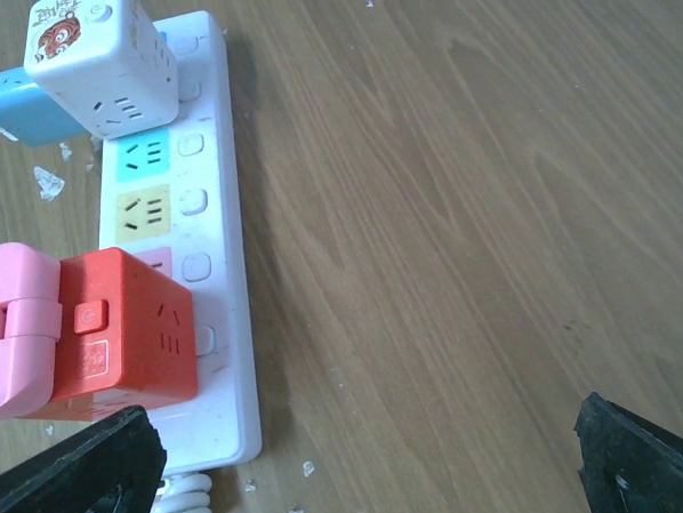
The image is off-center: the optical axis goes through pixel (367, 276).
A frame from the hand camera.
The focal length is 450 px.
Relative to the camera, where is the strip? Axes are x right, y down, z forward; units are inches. (-2.6, 2.3, 8.6)
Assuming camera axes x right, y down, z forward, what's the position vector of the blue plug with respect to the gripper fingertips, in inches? (-7.3, -5.1, 6.1)
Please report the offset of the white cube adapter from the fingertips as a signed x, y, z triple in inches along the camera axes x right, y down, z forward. (-5.4, -5.6, 5.2)
